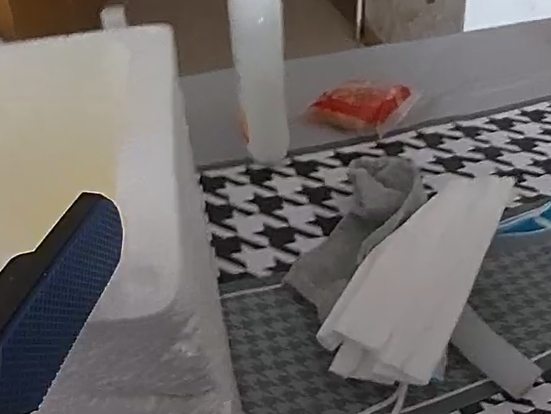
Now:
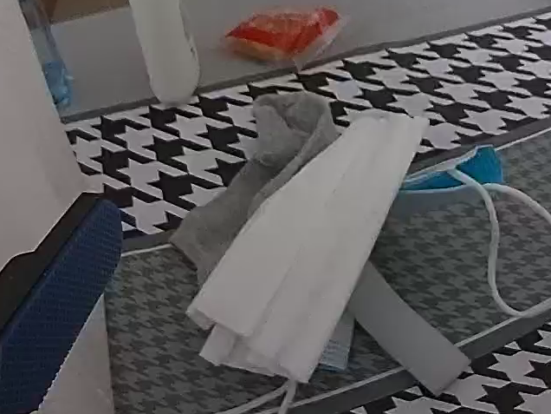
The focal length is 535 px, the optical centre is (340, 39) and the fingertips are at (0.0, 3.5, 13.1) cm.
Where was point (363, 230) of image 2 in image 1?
[468, 266]
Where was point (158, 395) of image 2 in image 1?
[282, 409]
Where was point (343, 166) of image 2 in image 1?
[445, 217]
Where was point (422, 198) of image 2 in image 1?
[510, 241]
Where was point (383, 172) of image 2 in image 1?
[480, 220]
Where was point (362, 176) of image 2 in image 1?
[462, 225]
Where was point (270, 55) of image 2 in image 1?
[353, 125]
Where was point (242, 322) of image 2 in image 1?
[373, 338]
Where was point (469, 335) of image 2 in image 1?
[539, 353]
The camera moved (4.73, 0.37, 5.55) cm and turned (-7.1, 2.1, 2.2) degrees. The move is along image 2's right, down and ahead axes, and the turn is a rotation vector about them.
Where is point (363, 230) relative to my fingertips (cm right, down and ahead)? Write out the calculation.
In image 1: (468, 266)
Lens distortion: too large to triangulate
Depth ≈ 19.2 cm
Right of the camera ≈ 0.9 cm
Down from the camera ≈ 7.2 cm
From the fingertips = (right, down, depth) − fingertips = (0.9, 7.2, 19.2) − (0.0, 3.5, 13.1) = (0.9, 3.7, 6.1) cm
Between the fingers? no
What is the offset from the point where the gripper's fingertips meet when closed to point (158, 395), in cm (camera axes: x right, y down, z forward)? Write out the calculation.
In image 1: (282, 409)
Lens distortion: too large to triangulate
Depth ≈ 18.2 cm
Right of the camera ≈ -7.8 cm
Down from the camera ≈ 15.2 cm
From the fingertips = (right, down, depth) − fingertips = (-7.8, 15.2, 18.2) − (0.0, 3.5, 13.1) = (-7.8, 11.7, 5.1) cm
Between the fingers? no
